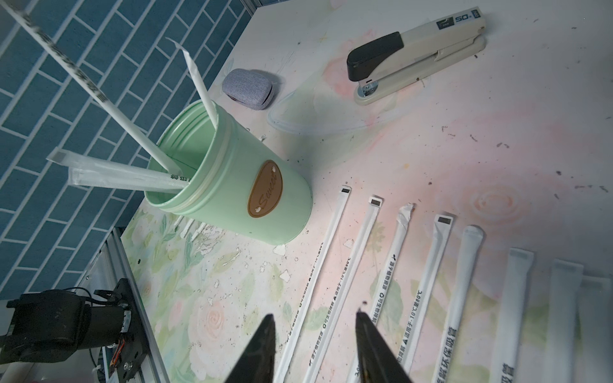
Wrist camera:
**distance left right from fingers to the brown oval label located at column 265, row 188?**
47 mm left to line up with the brown oval label located at column 265, row 188.

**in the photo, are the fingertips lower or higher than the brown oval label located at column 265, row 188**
The fingertips are lower in the photo.

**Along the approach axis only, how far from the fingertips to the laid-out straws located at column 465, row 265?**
86 mm along the approach axis.

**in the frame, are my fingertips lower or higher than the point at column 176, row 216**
The fingertips are lower in the frame.

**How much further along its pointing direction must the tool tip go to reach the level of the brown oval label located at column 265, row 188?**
137 mm from the fingertips.

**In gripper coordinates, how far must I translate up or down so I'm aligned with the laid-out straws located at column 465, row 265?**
The gripper's vertical error to the laid-out straws located at column 465, row 265, expressed in its own frame, is 47 mm down.

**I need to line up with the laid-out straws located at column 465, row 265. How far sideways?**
Roughly 138 mm right.

